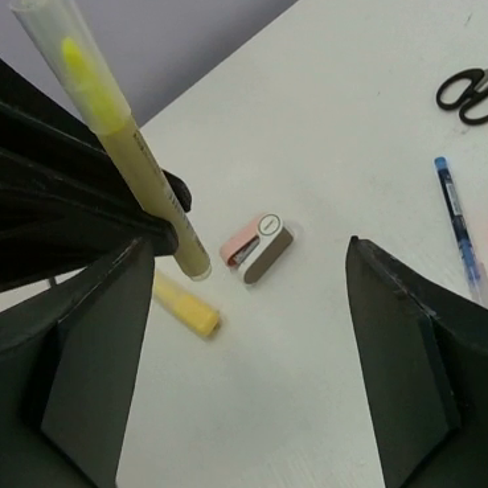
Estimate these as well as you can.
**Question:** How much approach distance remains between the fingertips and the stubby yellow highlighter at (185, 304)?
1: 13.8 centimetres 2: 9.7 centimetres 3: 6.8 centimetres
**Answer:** 1

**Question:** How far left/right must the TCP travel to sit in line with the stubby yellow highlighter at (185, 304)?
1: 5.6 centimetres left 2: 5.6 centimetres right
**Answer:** 1

